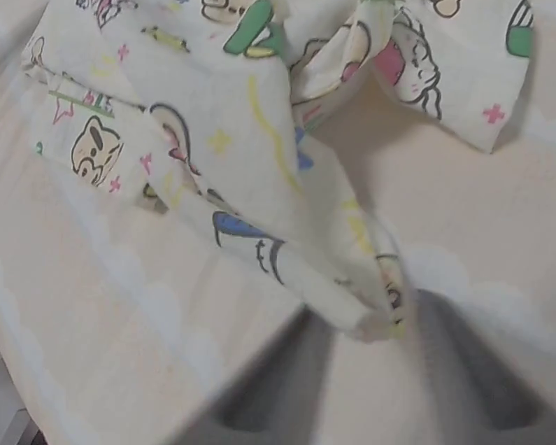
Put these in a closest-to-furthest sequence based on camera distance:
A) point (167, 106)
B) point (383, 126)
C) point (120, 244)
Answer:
point (167, 106) < point (383, 126) < point (120, 244)

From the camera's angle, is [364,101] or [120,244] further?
[120,244]

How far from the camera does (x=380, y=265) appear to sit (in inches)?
4.91

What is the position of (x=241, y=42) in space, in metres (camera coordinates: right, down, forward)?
(-0.016, -0.064, 0.123)

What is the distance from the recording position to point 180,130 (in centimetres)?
10.8

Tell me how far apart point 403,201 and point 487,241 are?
0.035m

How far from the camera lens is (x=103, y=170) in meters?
0.195

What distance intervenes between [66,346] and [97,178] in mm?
86

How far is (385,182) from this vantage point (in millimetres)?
140

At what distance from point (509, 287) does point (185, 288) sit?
12.6 centimetres

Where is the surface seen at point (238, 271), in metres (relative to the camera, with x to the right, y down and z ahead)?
(-0.016, 0.019, 0.150)

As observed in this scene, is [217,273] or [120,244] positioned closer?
[217,273]

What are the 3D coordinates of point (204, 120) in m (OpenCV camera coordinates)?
(-0.022, -0.029, 0.105)

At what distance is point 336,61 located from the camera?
0.119 meters

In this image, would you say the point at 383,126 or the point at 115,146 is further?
the point at 115,146

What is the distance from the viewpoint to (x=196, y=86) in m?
0.107

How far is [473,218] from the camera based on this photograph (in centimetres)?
12.3

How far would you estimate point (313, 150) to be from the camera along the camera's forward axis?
117 millimetres

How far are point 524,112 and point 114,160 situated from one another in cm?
20.4

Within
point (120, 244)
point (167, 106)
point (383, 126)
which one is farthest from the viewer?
point (120, 244)

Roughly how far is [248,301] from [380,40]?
11.2cm

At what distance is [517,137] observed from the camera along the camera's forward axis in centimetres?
12.4

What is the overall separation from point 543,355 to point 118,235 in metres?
0.186
